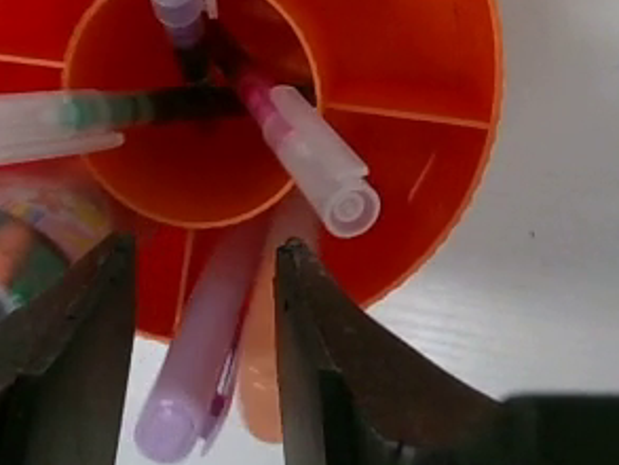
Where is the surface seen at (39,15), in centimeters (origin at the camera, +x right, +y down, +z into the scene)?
(-8.4, -6.7, 24.7)

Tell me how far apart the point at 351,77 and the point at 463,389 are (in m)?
0.19

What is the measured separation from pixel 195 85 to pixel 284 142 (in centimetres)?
5.4

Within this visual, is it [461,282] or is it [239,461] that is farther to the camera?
[239,461]

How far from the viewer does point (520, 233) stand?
0.32m

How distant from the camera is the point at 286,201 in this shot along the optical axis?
220 mm

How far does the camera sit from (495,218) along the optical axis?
1.036ft

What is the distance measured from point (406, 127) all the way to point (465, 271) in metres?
0.10

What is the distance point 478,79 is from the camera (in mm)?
230

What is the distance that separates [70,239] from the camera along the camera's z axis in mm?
169

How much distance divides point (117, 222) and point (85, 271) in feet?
0.25

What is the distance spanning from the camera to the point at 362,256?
23.8 cm

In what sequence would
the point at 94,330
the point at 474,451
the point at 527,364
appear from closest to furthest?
the point at 474,451, the point at 94,330, the point at 527,364

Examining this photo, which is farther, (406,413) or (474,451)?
(406,413)

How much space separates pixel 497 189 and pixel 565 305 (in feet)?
0.17

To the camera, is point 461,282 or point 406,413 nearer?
point 406,413

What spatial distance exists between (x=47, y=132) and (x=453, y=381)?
119 millimetres

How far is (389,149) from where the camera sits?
0.24 m

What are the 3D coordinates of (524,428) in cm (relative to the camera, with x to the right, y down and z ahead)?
(0.9, 0.8, 3.6)

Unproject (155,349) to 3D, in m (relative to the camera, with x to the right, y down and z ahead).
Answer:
(-0.063, 0.047, 0.341)

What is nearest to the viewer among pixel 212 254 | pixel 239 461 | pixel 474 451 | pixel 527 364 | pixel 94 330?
pixel 474 451

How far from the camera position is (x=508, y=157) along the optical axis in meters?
0.31

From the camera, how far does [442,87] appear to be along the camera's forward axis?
0.854ft
